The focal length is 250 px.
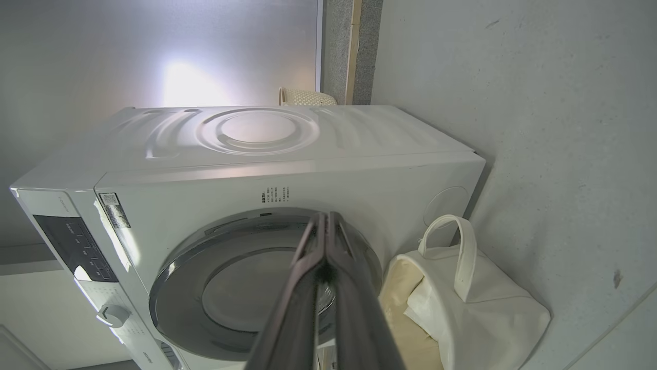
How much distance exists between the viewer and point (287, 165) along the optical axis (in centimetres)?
44.5

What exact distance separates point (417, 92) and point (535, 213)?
508mm

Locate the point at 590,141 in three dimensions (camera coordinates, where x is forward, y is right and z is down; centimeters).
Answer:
(36.3, 40.0, -6.5)

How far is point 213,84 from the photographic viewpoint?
3.782 feet

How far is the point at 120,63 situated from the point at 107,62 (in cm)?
4.8

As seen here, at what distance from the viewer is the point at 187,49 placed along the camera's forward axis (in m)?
1.061

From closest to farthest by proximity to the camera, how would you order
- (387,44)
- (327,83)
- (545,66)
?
(545,66), (387,44), (327,83)

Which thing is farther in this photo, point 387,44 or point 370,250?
point 387,44

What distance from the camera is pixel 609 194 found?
1.122ft

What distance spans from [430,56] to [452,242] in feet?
1.748

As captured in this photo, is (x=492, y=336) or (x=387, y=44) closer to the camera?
(x=492, y=336)

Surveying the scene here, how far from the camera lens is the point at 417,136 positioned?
610mm

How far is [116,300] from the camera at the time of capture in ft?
1.622

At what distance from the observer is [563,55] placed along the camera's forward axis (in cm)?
39.3

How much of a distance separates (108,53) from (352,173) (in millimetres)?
1190

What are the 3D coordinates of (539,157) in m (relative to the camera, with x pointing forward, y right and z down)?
(0.442, 0.383, -0.047)

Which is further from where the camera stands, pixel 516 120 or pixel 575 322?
pixel 516 120

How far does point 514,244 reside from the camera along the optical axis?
49.5 centimetres

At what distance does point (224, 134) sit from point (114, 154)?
19.0 centimetres

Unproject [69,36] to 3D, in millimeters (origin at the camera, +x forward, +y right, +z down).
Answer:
(916, -1002, -573)

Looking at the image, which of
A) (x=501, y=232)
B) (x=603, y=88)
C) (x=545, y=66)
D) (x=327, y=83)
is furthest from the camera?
(x=327, y=83)

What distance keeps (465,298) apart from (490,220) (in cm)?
23.3

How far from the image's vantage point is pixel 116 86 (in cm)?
104.7
